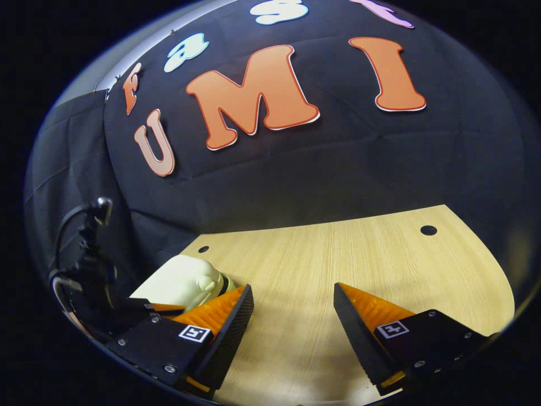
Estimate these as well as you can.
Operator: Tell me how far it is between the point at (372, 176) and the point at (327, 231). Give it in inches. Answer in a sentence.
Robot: Between the point at (372, 176) and the point at (327, 231), the distance is 10 inches.
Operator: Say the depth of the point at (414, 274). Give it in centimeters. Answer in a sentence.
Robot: The point at (414, 274) sits 29 centimeters from the camera.
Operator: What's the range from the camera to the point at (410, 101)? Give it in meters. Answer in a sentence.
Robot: Relative to the camera, the point at (410, 101) sits at a depth of 0.30 meters.
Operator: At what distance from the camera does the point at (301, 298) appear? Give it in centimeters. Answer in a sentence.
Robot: The point at (301, 298) has a depth from the camera of 36 centimeters.
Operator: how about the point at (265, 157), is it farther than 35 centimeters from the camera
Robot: Yes
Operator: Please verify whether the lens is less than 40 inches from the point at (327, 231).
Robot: Yes
